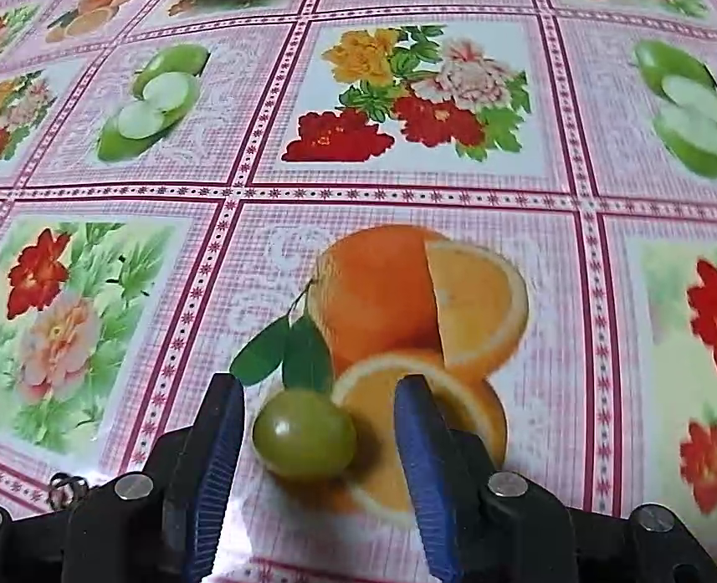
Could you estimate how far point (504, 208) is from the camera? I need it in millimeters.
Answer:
Around 162 millimeters.
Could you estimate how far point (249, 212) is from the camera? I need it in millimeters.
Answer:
Around 176 millimeters.
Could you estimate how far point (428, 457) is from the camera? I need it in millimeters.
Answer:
Around 90 millimeters.
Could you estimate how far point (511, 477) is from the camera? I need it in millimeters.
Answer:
Around 82 millimeters.
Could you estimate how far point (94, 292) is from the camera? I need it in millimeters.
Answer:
Around 166 millimeters.
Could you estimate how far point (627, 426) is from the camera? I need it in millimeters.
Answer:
Around 119 millimeters.
